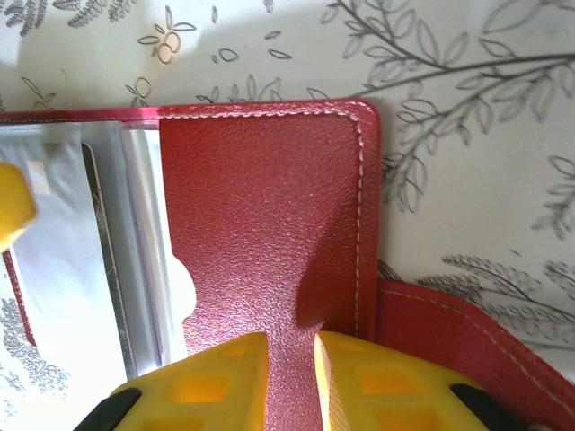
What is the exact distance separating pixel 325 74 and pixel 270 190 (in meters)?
0.029

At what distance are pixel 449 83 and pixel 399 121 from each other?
0.011m

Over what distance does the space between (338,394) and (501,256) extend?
4.3cm

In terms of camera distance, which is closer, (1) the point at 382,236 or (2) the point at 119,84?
(1) the point at 382,236

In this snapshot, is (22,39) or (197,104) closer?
(197,104)

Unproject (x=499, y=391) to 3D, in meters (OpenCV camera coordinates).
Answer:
(0.039, 0.033, 0.064)

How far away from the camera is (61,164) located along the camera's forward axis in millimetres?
108

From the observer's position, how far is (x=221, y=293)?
101mm

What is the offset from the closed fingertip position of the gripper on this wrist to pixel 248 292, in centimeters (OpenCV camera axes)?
(-1.3, -1.4, 0.4)

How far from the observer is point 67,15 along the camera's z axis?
0.105m

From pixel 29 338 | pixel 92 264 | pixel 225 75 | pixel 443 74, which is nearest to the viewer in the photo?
pixel 443 74

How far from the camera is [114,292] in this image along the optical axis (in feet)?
0.381

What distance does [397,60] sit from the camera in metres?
0.069

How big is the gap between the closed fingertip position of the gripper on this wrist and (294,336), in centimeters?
0.4

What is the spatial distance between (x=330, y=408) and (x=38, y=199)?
0.113 meters

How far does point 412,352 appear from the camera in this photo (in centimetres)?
8.1

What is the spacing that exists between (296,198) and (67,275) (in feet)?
0.307

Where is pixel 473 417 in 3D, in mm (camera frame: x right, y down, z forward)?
(28, 31, 54)

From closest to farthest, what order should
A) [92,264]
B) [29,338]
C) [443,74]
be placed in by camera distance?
[443,74] → [92,264] → [29,338]

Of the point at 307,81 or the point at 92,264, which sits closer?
the point at 307,81

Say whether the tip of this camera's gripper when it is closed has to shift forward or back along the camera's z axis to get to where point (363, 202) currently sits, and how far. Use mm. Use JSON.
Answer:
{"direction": "back", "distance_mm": 17}

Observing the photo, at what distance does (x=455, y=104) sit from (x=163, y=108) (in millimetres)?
70

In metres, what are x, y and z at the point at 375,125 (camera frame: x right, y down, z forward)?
(0.017, -0.019, 0.072)

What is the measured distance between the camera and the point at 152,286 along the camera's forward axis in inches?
4.50

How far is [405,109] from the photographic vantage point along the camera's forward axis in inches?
2.79

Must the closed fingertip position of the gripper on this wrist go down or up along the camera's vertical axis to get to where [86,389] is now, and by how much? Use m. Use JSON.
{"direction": "down", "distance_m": 0.048}

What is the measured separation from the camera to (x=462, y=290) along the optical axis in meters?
0.076
